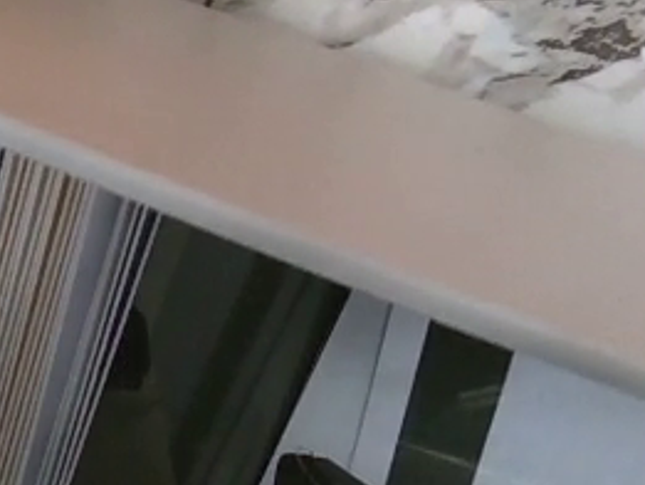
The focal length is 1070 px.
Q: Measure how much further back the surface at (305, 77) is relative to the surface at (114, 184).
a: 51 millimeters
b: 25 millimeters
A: a
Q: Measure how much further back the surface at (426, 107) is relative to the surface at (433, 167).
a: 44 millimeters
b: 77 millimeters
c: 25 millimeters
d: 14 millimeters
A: c
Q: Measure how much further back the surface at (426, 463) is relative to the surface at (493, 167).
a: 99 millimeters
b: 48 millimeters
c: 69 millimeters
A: b
